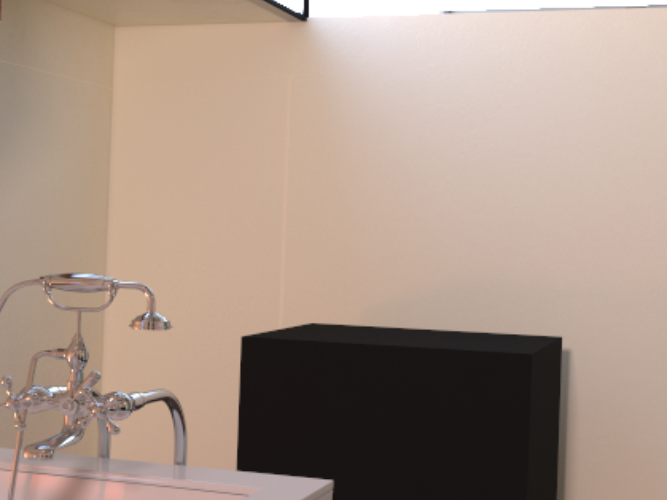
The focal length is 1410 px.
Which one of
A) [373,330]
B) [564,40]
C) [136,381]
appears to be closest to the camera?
[373,330]

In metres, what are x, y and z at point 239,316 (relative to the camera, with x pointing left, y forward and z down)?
(0.37, 5.51, 0.26)

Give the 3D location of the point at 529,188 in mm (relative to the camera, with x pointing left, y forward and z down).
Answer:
(-700, 5226, -223)

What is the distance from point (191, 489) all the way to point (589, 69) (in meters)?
3.12

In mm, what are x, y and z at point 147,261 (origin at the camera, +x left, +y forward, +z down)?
(744, 5607, 48)

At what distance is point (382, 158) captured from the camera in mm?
5365

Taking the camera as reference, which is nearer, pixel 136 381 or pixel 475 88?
pixel 475 88

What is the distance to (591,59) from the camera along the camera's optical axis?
518cm

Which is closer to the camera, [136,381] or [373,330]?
[373,330]

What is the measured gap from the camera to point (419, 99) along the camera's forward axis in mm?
5332

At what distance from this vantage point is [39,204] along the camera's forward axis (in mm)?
5050

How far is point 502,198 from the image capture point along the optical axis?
5.25m

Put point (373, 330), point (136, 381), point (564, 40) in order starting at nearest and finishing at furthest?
1. point (373, 330)
2. point (564, 40)
3. point (136, 381)

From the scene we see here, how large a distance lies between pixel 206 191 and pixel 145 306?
1.72ft

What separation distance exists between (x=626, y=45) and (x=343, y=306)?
1.39 m

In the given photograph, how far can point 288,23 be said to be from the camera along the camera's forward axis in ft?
17.9

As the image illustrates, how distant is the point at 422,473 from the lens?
4.21m

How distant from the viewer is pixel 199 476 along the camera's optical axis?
2.52 meters

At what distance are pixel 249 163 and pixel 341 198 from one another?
15.6 inches

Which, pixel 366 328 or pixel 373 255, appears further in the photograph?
pixel 373 255

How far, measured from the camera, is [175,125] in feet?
18.3

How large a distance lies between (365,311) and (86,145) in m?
1.25

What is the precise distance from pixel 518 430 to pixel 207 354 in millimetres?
1747
